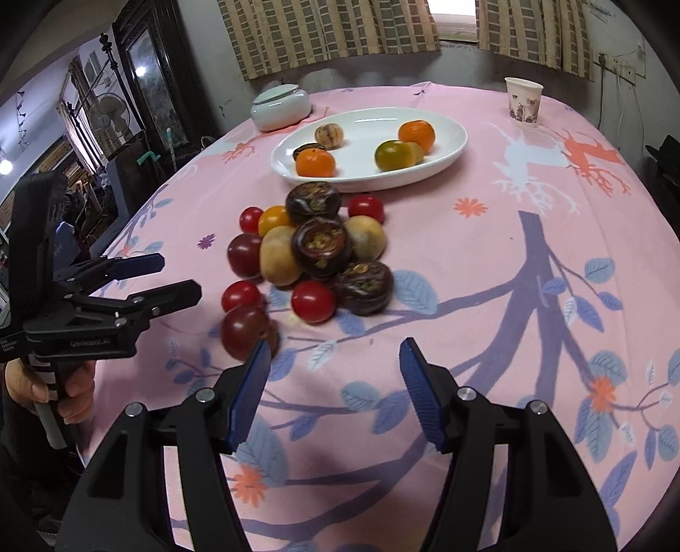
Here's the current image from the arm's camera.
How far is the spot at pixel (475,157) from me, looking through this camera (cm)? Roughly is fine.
27 centimeters
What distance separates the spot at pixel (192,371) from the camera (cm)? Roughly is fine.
18 centimeters
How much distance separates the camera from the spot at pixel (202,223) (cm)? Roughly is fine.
31 centimeters
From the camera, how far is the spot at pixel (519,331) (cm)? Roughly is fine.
14 centimeters
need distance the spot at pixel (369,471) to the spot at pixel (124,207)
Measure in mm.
2197 millimeters
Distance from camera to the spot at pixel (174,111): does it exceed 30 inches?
yes
